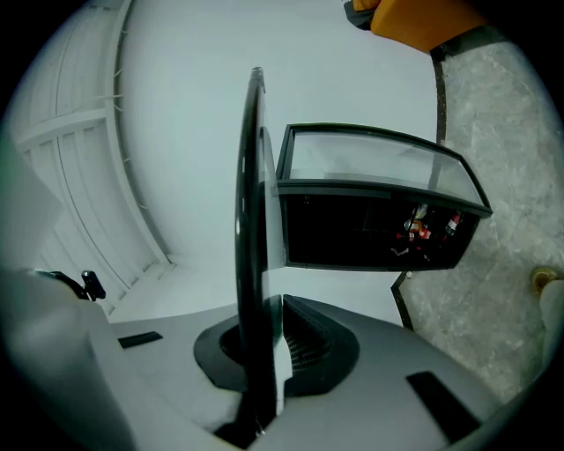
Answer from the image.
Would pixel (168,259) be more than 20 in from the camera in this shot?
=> yes
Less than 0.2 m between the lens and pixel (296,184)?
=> no
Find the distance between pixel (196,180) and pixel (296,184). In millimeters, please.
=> 888 mm
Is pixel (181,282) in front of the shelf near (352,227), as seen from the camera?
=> no
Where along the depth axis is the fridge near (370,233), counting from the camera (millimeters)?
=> 699 mm
